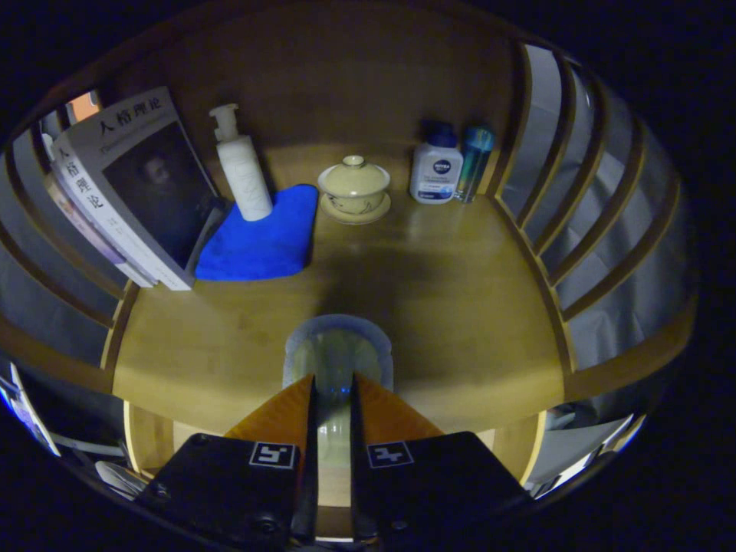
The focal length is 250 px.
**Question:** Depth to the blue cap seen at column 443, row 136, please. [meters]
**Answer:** 0.235 m

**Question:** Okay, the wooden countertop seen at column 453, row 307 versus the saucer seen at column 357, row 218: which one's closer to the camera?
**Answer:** the wooden countertop

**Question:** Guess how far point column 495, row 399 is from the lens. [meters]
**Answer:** 0.179 m

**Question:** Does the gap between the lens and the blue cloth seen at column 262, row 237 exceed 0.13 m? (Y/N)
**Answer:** Y

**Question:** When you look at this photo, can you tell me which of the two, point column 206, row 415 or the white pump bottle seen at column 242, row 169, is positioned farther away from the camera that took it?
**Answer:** the white pump bottle seen at column 242, row 169

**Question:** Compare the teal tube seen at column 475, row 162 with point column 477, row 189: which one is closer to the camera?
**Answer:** the teal tube seen at column 475, row 162

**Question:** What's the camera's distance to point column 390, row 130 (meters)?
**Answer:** 0.255 m

